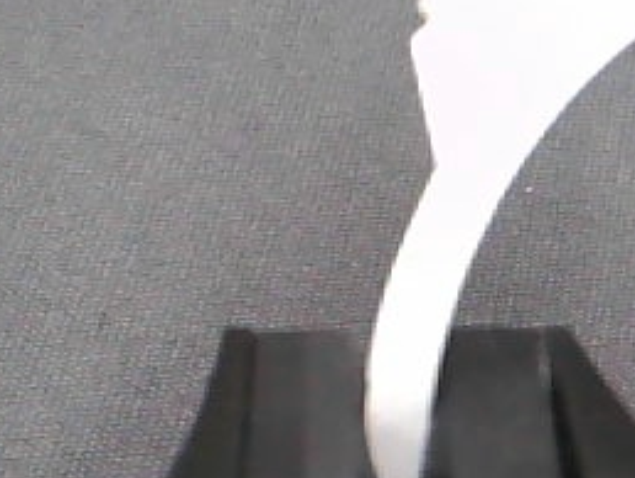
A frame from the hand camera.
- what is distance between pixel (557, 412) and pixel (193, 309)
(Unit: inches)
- 9.5 in
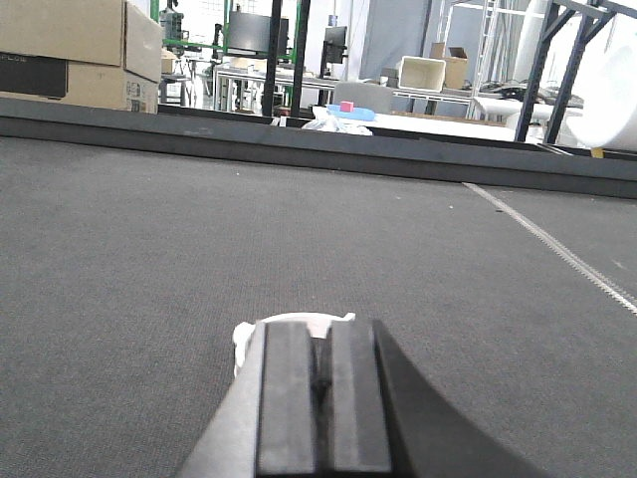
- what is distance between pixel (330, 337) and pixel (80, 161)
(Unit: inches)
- 35.1 in
